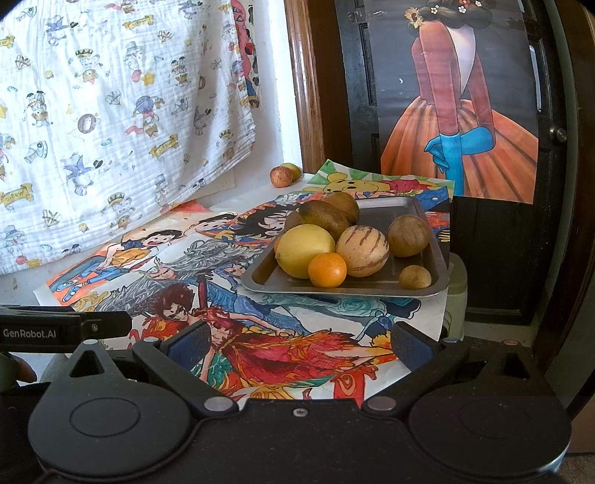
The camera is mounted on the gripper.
Query: Compute the depth of point [249, 367] in camera coordinates.
Options: 27.9 cm | 17.7 cm | 11.3 cm
Result: 17.7 cm
Query: the depth at point [409, 89]?
Options: 75.0 cm | 324.5 cm | 675.0 cm | 156.0 cm
Result: 75.0 cm
Query: Need the farther of point [209, 142] and point [298, 232] from the camera.
Options: point [298, 232] | point [209, 142]
Result: point [209, 142]
Query: Could you estimate how far point [228, 217] is from the camera?
Options: 52.8 cm | 32.5 cm
Result: 52.8 cm
Query: How far apart are point [209, 142] and point [403, 170] in real space, point to point?
Options: 11.4 cm | 36.4 cm | 20.3 cm | 65.0 cm
Result: 65.0 cm
Query: Depth to point [403, 170], please.
Options: 40.6 cm | 194.5 cm | 88.9 cm
Result: 88.9 cm
Query: What depth does the camera see point [240, 209] at?
Options: 33.1 cm | 19.0 cm | 99.7 cm | 57.4 cm
Result: 57.4 cm
Query: Straight-line distance, point [409, 89] to point [240, 209]?
Options: 16.9 cm | 68.8 cm | 138.7 cm | 34.2 cm
Result: 68.8 cm
